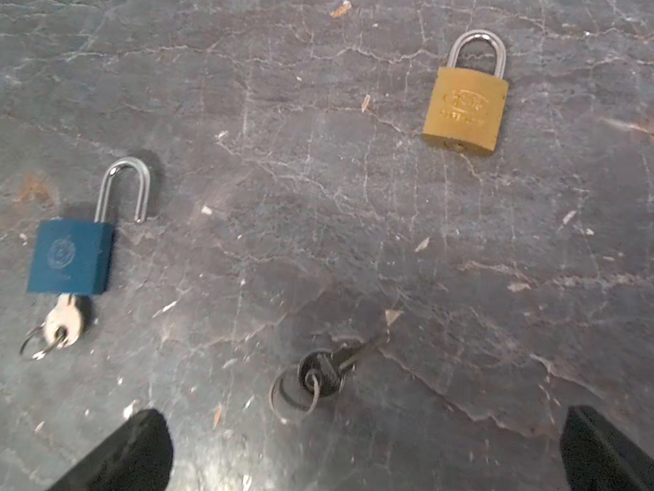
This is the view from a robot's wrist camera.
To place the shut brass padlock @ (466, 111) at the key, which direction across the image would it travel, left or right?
left
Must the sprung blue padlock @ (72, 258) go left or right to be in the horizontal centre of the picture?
right
